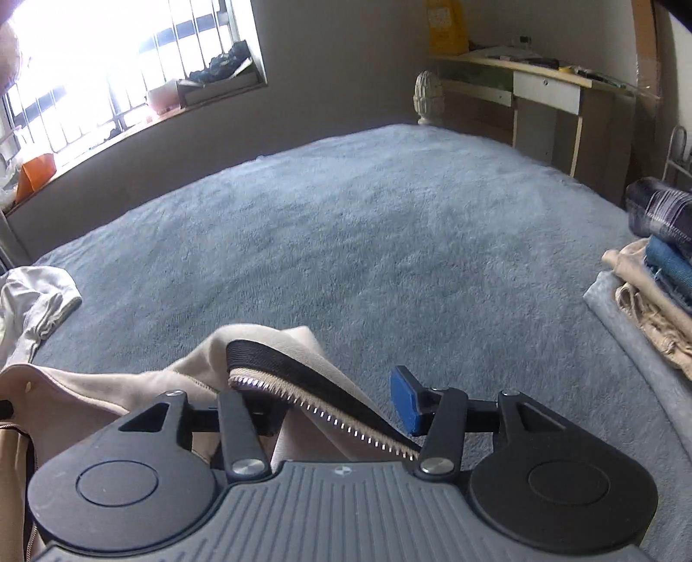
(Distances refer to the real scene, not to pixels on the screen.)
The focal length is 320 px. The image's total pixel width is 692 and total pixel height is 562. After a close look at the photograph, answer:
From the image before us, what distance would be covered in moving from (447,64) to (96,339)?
4.834 feet

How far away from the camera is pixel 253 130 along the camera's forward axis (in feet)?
3.80

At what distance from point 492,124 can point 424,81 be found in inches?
22.02

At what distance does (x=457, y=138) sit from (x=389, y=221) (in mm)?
388

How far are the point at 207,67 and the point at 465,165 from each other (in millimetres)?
1389

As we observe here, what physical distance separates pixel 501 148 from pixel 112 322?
0.72 meters

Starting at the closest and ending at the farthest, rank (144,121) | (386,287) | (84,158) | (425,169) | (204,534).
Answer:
(204,534)
(386,287)
(425,169)
(84,158)
(144,121)

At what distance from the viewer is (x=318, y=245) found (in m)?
0.35

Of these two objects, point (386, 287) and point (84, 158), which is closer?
point (386, 287)

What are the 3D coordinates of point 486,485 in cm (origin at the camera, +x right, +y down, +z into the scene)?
(2.8, 3.8, 5.1)

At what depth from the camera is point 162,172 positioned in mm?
1115

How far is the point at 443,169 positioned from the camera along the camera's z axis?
47.0 centimetres

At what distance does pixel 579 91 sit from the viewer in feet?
1.97

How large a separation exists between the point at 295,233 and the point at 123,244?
343mm

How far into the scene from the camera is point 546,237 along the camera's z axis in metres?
0.31

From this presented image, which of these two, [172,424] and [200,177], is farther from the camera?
[200,177]

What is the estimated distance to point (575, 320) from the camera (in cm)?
22.3

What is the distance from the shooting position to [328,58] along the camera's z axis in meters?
1.05

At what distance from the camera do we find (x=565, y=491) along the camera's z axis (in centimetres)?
4.4

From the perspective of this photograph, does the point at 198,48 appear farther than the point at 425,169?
Yes

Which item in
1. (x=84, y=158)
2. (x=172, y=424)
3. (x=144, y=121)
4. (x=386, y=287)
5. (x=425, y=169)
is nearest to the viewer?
(x=172, y=424)

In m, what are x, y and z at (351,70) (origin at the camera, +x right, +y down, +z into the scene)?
(0.030, -0.934, 1.100)

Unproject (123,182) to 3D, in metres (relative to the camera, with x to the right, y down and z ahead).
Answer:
(-0.930, -0.476, 1.062)
